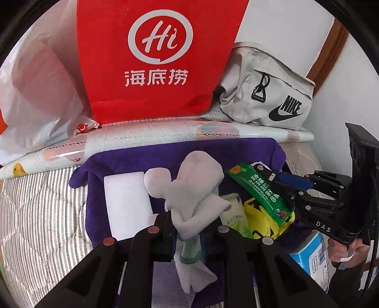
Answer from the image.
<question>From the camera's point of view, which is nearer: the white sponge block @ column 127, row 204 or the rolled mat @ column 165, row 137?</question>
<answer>white sponge block</answer>
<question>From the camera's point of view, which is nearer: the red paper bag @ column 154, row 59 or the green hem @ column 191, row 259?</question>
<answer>green hem</answer>
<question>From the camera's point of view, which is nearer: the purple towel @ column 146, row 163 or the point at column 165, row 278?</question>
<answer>point at column 165, row 278</answer>
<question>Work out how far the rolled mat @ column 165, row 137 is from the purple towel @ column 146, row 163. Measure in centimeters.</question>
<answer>4.5</answer>
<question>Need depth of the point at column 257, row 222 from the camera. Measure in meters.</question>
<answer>0.168</answer>
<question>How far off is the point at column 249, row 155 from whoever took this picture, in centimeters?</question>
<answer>24.6</answer>
